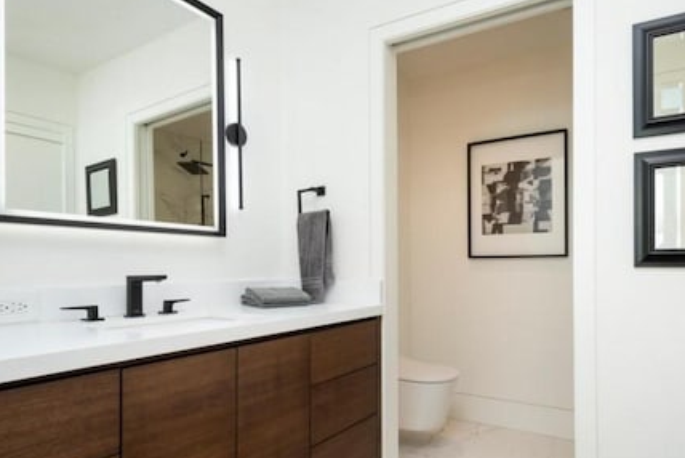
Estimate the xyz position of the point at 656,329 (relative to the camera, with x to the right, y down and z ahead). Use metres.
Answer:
(1.03, 0.33, 1.35)

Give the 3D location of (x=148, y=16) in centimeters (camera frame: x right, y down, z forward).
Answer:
(-73, -79, 186)

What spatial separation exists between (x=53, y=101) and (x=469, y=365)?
2696mm

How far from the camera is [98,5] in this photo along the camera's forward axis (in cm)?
171

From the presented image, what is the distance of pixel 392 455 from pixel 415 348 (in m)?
1.39

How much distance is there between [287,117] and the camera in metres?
2.34

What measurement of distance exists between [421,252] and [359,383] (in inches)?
67.8

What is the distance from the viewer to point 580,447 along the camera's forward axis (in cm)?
144

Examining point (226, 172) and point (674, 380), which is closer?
point (674, 380)

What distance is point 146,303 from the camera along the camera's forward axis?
1.67 meters

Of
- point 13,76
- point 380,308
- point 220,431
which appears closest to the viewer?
point 220,431

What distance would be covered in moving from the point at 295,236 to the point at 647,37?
161 centimetres

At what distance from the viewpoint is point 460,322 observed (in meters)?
3.09

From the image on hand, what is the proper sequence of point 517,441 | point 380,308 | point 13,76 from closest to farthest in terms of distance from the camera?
point 13,76
point 380,308
point 517,441

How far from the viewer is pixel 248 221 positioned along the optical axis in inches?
84.1

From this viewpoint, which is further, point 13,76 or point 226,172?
point 226,172

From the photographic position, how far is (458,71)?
10.7 feet

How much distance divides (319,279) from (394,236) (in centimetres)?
40

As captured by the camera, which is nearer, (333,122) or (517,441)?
(333,122)

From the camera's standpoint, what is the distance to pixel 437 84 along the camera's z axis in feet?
11.1

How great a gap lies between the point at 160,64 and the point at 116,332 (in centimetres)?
115

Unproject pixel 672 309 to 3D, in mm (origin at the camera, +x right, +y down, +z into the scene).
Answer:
(1065, 260, 1330)

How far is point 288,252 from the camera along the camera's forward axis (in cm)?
227
